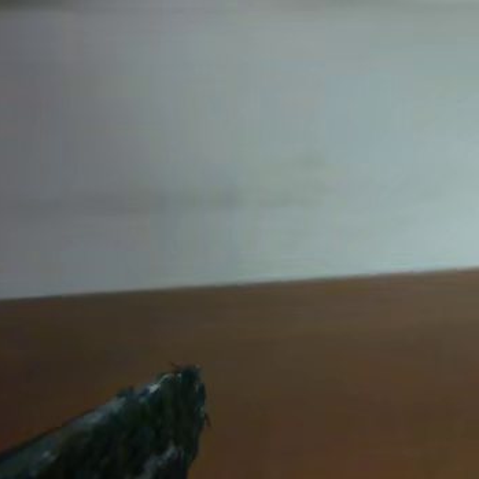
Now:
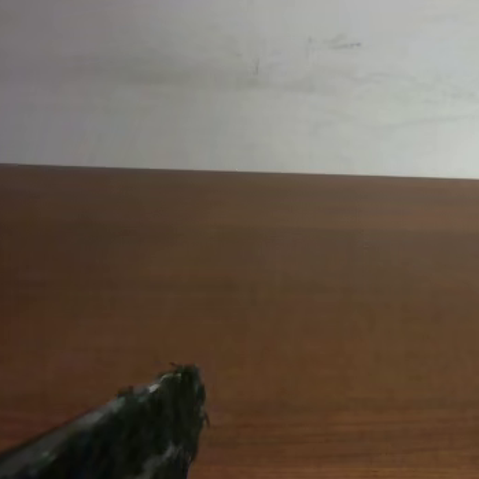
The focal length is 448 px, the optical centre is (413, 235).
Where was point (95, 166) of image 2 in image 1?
[82, 290]
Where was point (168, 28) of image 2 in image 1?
[155, 158]
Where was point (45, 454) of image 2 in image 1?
on the gripper
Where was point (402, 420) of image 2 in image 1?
out of view
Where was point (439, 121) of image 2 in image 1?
[412, 219]
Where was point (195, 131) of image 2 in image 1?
[181, 248]
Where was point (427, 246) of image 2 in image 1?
[409, 342]
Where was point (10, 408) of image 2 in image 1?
out of view
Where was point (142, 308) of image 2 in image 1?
hidden
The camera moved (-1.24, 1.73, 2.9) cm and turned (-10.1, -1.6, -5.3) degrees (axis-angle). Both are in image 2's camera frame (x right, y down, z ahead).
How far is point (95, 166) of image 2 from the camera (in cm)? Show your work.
In image 1: (82, 290)
Lens distortion: too large to triangulate
Depth by eye ≈ 60.8 cm
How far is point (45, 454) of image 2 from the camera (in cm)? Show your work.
In image 1: it moves with the camera, so can't triangulate
Depth by eye ≈ 5.8 cm
